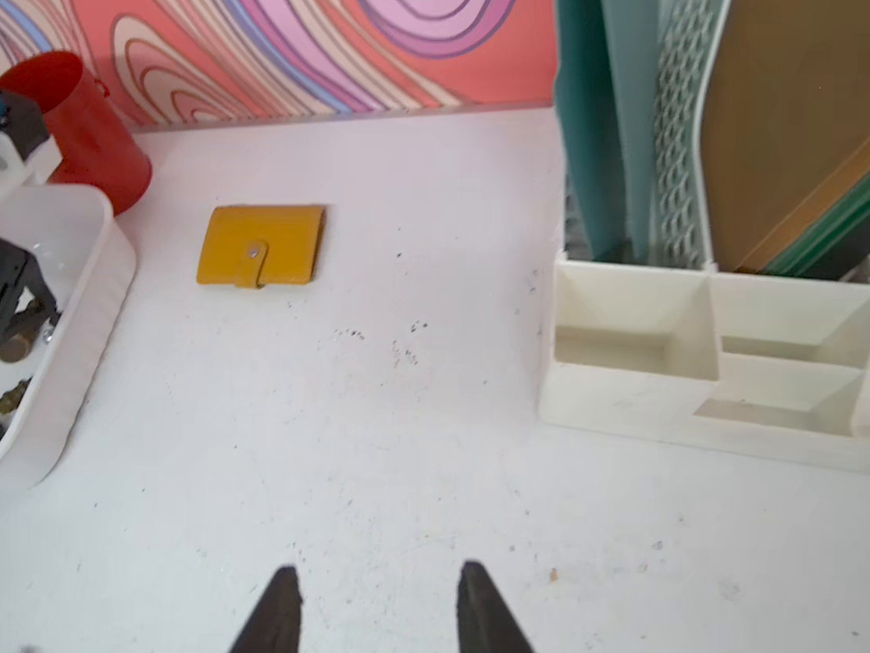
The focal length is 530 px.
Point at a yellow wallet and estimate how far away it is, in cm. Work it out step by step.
Position in the image: (259, 248)
Edges: (203, 246), (318, 246)
Span in pixels = 318 - 203 = 115 px
True span ~ 10.5 cm
Depth = focal length * true span / span in pixels = 530 * 10.5 / 115 = 48.4 cm
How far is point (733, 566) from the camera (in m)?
0.303
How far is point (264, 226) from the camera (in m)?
0.468
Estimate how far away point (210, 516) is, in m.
0.364
